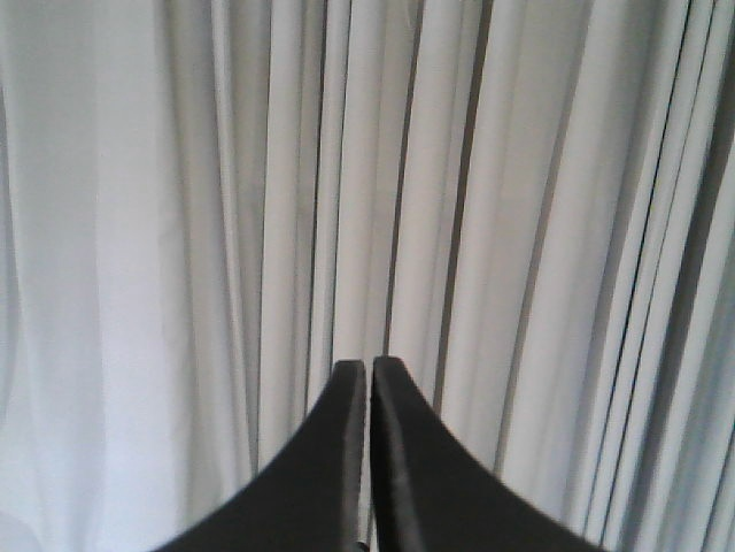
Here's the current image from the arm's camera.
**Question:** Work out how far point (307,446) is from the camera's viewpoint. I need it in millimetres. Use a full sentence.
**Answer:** Relative to the camera, point (307,446) sits at a depth of 81 millimetres.

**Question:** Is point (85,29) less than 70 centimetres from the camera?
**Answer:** no

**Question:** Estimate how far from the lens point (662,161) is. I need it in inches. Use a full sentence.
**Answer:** Point (662,161) appears at a camera distance of 36.5 inches.

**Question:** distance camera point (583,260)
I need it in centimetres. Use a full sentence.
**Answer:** From where the picture was taken, point (583,260) is about 101.5 centimetres away.

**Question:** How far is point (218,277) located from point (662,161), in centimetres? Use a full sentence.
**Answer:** Measured point to point, point (218,277) and point (662,161) are 77.4 centimetres apart.

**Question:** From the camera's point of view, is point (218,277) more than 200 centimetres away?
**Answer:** no

